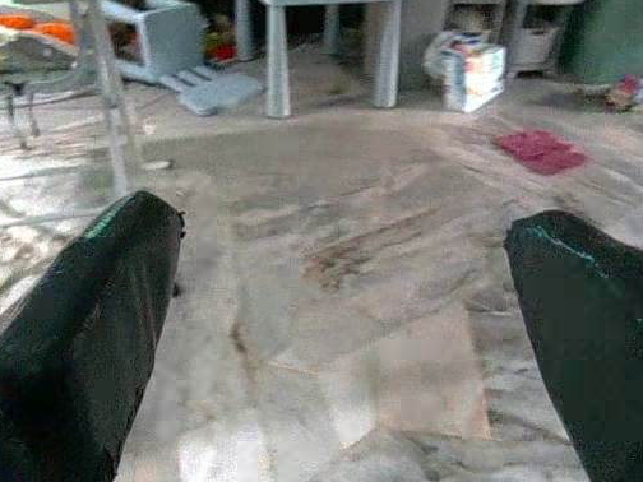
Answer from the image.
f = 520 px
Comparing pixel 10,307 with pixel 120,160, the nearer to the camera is pixel 10,307.
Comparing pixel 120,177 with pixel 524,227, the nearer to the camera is pixel 524,227.
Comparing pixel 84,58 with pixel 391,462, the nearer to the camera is pixel 391,462.
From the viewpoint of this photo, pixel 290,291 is 1196 millimeters away.
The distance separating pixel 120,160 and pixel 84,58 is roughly 237 millimeters.
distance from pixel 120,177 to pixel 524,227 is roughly 1213 millimeters
